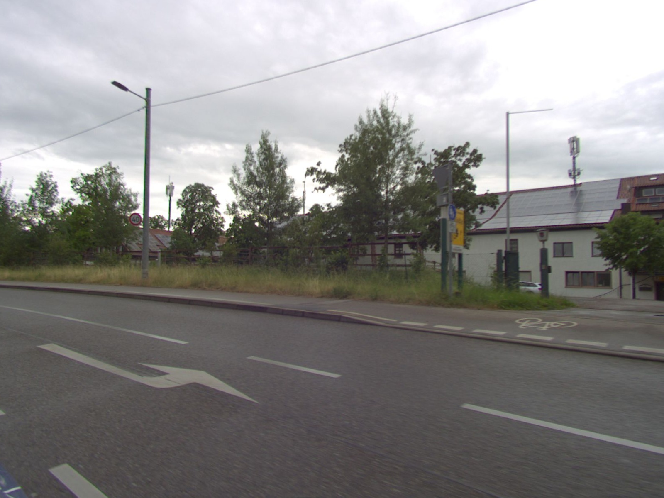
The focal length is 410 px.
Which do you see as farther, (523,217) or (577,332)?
(523,217)

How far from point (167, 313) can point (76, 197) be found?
5659 centimetres

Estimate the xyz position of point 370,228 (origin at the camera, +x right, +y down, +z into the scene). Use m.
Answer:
(1.74, -0.92, 18.85)

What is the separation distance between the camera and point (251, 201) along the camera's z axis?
22.1 meters

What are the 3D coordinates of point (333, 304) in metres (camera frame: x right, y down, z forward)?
(0.02, 1.42, 10.94)

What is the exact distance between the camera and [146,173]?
19147 millimetres

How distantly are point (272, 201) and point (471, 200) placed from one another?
14.6 meters

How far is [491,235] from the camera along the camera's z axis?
1824 inches

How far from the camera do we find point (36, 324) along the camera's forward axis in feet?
28.7

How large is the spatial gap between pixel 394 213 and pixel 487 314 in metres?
9.38

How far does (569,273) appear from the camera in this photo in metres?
42.1

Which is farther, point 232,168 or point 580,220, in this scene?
point 580,220

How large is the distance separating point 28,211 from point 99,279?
19.3 meters

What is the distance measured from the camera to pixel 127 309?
10861mm

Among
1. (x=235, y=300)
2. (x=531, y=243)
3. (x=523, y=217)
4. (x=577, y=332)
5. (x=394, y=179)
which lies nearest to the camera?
(x=577, y=332)

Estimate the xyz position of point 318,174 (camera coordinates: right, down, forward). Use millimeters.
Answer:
(-1693, -9005, 51502)

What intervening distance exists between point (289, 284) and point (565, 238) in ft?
121

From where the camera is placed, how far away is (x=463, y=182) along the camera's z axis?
3423cm

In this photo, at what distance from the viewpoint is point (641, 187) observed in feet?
154

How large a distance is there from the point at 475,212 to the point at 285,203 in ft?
58.5

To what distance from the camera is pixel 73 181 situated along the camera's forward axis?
183ft

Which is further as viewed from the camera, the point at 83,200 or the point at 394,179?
the point at 83,200

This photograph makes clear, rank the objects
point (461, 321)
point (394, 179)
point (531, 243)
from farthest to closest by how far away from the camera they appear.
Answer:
point (531, 243)
point (394, 179)
point (461, 321)
